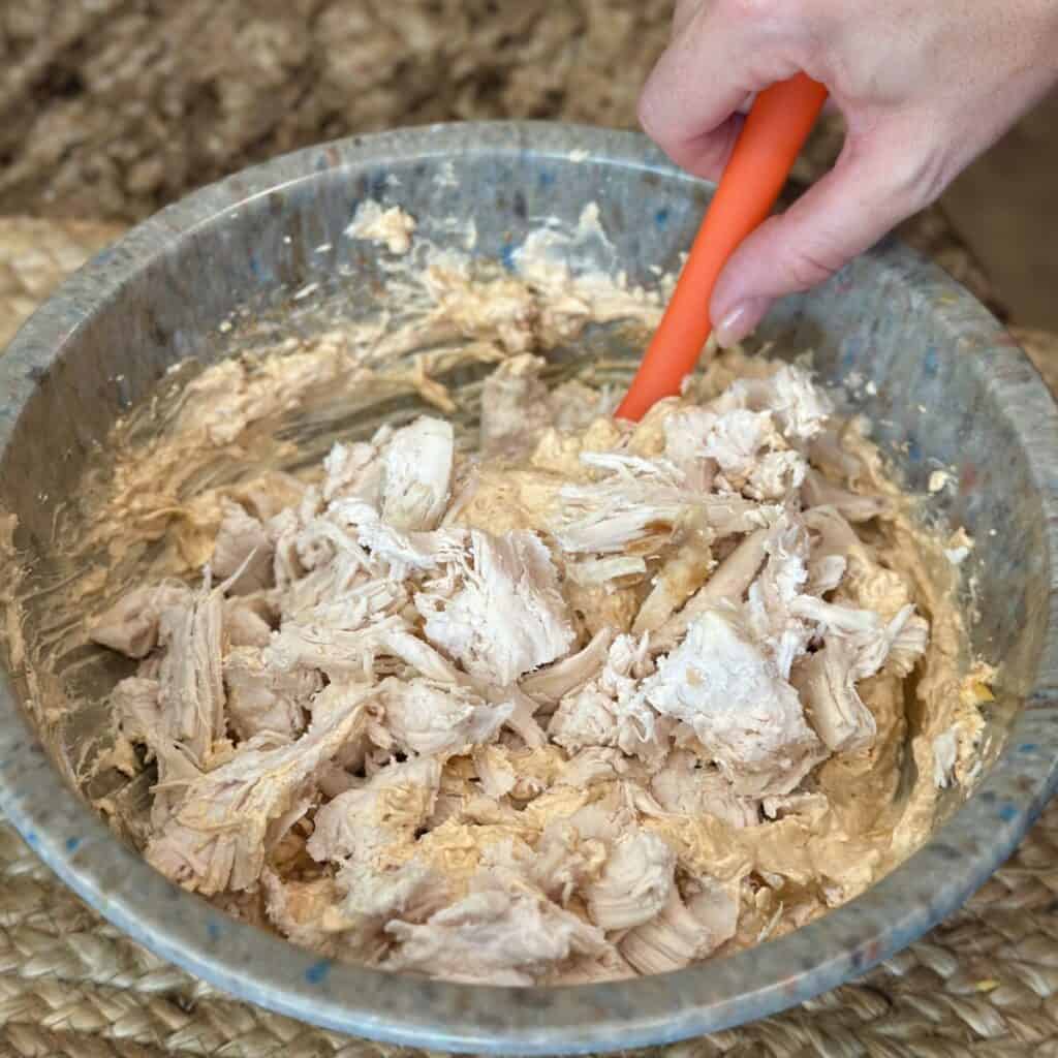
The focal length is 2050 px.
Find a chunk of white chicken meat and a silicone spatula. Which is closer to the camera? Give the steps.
Chunk of white chicken meat: at (248, 806), depth ≈ 45.5 cm
Silicone spatula: at (724, 232), depth ≈ 50.8 cm
Depths: 45.5 < 50.8
Answer: chunk of white chicken meat
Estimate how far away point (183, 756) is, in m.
0.477
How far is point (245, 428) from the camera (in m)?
0.551
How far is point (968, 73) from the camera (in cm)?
45.7
